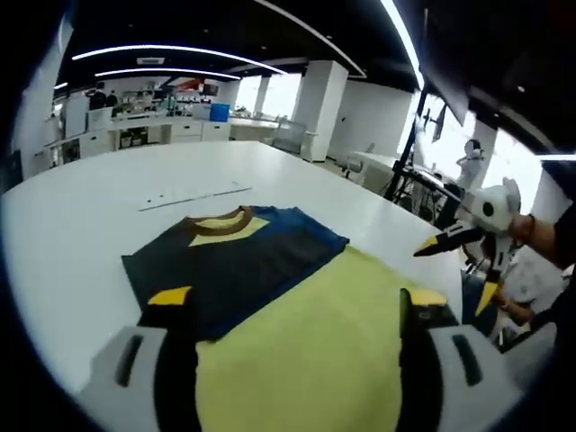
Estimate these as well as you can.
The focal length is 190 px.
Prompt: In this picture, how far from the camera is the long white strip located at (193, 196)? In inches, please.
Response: 15.0 inches

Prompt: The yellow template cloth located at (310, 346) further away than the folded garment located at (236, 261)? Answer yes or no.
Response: No

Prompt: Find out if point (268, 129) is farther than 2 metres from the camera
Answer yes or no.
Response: Yes

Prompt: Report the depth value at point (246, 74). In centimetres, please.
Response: 560.4 centimetres

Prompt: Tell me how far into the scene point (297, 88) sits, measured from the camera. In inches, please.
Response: 188.1 inches

